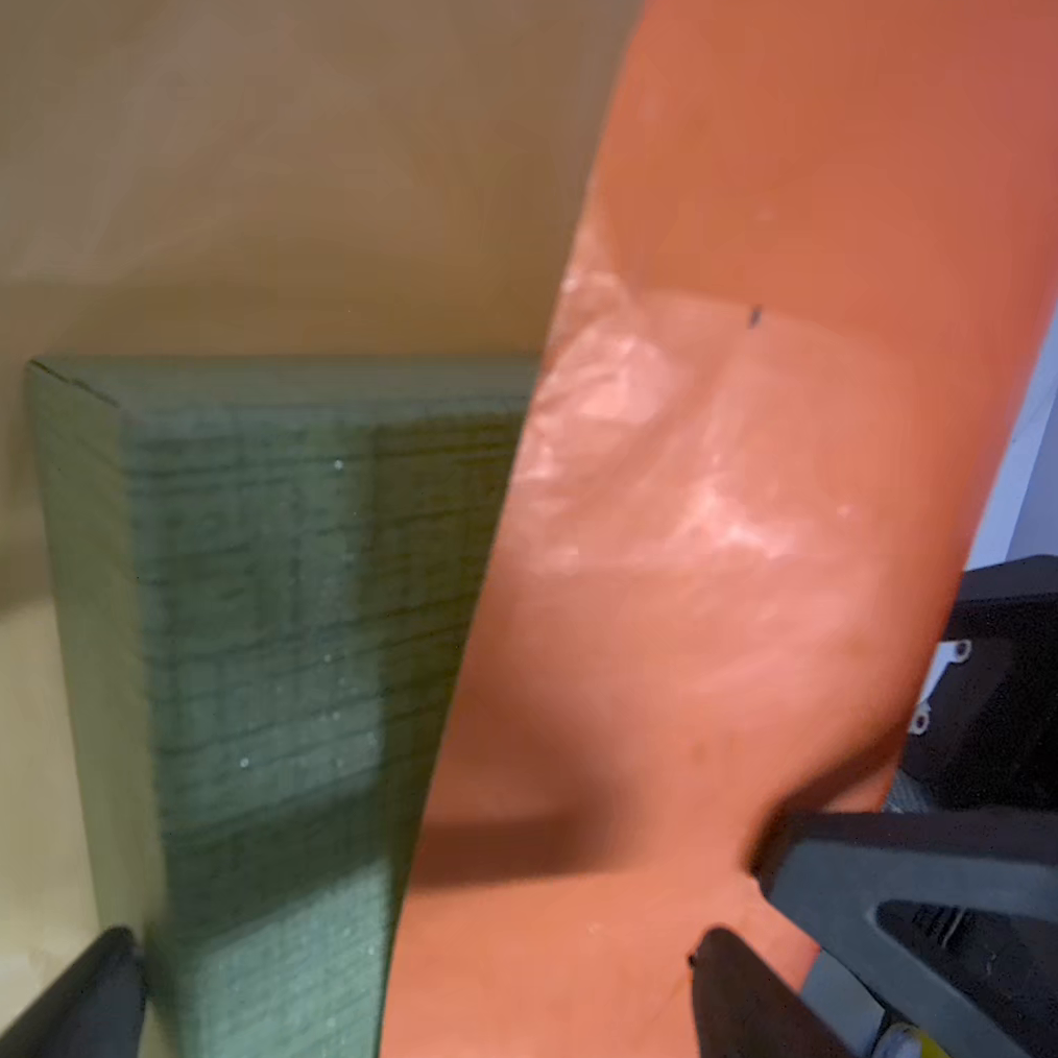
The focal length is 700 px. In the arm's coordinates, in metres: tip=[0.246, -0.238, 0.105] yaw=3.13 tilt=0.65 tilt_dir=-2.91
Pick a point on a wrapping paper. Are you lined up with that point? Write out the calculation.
Wrapping paper: at (858, 138)
Where the gripper would land, going straight down: (396, 929)
Gap right in the image ≈ 0.033 m
Gap up in the image ≈ 0.093 m
Image right, in the arm's axes = (cos(yaw), sin(yaw)) = (cos(3.13), sin(3.13)) = (-1.000, 0.012)
Image up, in the arm's axes = (-sin(yaw), cos(yaw)) = (-0.012, -1.000)
Move = gap right × image right + gap up × image up = 0.033 × (-1.000, 0.012) + 0.093 × (-0.012, -1.000) = (-0.034, -0.093) m
Goal = tip + move = (0.246, -0.238) + (-0.034, -0.093) = (0.212, -0.331) m
Length of the move = √((-0.034)² + (-0.093)²) = 0.099 m
Lined up (within 0.02 m)? 0.099 ≥ 0.02, so no
